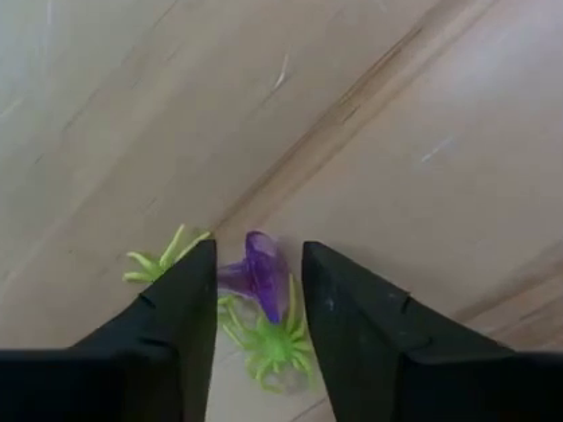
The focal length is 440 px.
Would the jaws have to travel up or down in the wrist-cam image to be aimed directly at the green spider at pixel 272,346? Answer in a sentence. In the wrist camera frame, the gripper points at the green spider at pixel 272,346 by going down.
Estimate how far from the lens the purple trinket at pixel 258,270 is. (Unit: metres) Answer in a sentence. The distance between the camera and the purple trinket at pixel 258,270 comes out to 0.113 m.
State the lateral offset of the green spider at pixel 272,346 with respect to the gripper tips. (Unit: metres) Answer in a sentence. I need to move sideways to line up with the green spider at pixel 272,346, and the move is 0.004 m right.
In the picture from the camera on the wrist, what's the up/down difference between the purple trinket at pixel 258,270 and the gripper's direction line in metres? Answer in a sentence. Measured in the wrist cam image, the purple trinket at pixel 258,270's vertical distance from the end effector's aim line is 0.004 m down.
